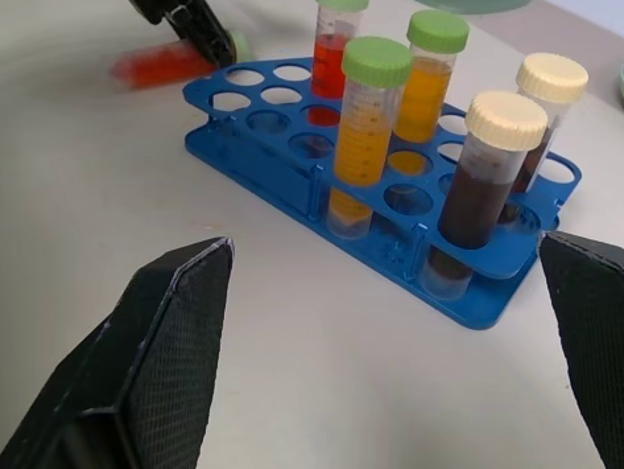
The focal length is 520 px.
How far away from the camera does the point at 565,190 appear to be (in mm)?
302

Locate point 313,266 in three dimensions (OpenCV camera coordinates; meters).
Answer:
(0.001, 0.018, 0.298)

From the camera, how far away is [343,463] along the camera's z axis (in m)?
0.216

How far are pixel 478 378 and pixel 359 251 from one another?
9.5cm

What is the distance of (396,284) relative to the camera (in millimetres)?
293

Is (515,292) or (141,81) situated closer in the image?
(515,292)

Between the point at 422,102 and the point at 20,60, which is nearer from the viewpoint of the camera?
the point at 422,102

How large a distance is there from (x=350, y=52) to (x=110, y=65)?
26.8 cm

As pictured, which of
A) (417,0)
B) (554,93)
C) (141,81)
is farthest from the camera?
(417,0)

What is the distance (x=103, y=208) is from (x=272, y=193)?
100 mm

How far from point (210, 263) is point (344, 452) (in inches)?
6.35

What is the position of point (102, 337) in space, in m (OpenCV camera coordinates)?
(-0.026, 0.013, 0.066)

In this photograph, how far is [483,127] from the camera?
220mm

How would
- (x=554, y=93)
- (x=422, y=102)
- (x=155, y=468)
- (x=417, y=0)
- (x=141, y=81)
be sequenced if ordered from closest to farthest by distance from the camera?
(x=155, y=468) → (x=554, y=93) → (x=422, y=102) → (x=141, y=81) → (x=417, y=0)

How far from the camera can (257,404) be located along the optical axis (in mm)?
232

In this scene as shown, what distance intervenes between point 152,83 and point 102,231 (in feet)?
0.539

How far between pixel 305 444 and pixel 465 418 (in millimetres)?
74

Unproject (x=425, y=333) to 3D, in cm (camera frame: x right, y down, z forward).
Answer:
(6.0, 5.1, 27.1)

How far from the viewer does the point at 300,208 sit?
12.51 inches

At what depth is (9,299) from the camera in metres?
0.260

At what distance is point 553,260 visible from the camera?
96mm

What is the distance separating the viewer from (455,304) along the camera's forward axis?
0.919ft
